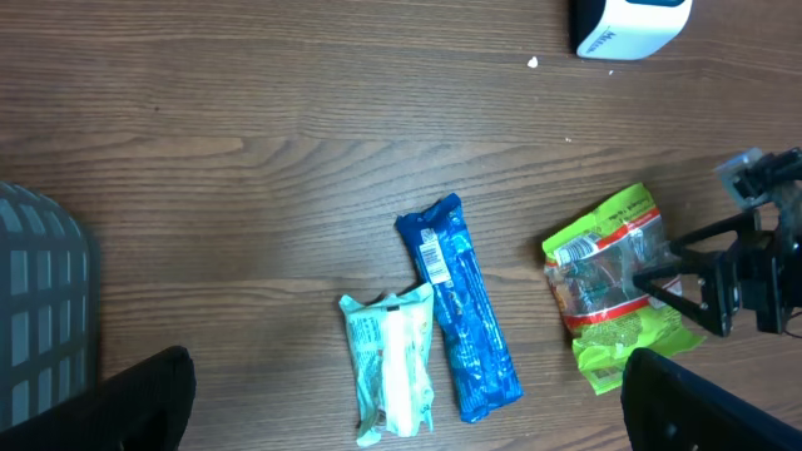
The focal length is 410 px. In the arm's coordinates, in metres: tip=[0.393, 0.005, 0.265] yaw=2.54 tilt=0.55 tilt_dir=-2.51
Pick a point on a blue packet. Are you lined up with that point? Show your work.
Blue packet: pixel (432, 229)
Where the gripper would land: (339, 283)
Gap right in the image: about 0.078 m
Gap up in the image: about 0.047 m
Image right, in the arm's axes = (cos(yaw), sin(yaw)) = (cos(2.54), sin(2.54)) = (-0.824, 0.566)
Image up, in the arm's axes = (-sin(yaw), cos(yaw)) = (-0.566, -0.824)
Move = gap right * image right + gap up * image up = 0.078 * (-0.824, 0.566) + 0.047 * (-0.566, -0.824) = (-0.091, 0.005) m
New position = tip + move = (0.393, 0.005) + (-0.091, 0.005) = (0.302, 0.010) m
Length of the move = sqrt((-0.091)^2 + 0.005^2) = 0.091 m
Lined up (within 0.02 m)? 0.091 >= 0.02, so no
